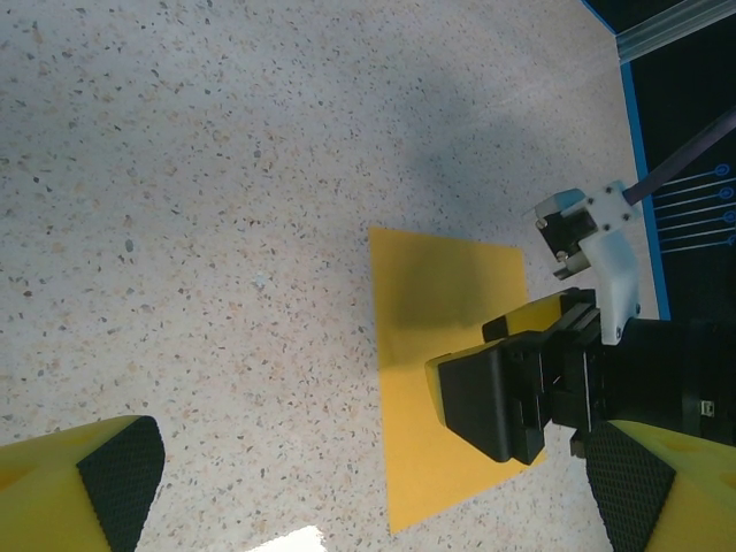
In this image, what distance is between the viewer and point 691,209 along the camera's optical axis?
70.9 cm

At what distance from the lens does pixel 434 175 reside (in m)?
0.346

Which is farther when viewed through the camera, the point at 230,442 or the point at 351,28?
the point at 351,28

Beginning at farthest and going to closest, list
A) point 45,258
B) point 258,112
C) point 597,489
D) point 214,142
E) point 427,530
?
point 427,530 > point 258,112 > point 214,142 > point 45,258 > point 597,489

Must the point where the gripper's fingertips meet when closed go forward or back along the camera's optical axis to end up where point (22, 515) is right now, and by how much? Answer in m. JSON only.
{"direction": "back", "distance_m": 0.035}

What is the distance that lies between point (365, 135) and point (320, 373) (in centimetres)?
16.0

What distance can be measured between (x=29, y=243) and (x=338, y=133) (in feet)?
0.587

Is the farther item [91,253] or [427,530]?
[427,530]

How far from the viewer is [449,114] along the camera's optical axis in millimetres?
373

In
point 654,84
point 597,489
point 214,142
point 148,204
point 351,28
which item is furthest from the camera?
point 654,84

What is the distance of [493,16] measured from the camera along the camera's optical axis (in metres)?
0.452

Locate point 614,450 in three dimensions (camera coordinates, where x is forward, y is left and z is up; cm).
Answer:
(8.3, -4.6, -3.3)

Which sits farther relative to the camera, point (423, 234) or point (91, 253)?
point (423, 234)

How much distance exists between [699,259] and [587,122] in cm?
31.6

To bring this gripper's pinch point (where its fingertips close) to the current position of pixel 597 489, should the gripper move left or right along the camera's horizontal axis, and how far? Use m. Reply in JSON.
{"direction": "right", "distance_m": 0.045}

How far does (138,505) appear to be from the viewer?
0.280 feet

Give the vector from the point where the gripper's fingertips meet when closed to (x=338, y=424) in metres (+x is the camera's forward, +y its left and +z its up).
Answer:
(0.161, 0.018, -0.051)

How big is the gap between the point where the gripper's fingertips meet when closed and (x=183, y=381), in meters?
0.139

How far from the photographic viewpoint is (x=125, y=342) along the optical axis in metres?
0.189

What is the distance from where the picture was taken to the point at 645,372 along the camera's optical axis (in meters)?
0.206

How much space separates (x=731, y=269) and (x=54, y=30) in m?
0.837

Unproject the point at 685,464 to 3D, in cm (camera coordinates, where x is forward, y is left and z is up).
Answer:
(6.9, -5.0, -3.0)

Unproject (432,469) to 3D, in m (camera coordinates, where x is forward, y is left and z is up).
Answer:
(0.299, -0.044, -0.130)

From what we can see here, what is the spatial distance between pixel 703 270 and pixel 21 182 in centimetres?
84.0

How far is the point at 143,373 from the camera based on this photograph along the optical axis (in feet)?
0.627

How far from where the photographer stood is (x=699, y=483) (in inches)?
2.52

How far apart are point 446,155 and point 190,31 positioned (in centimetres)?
20.7
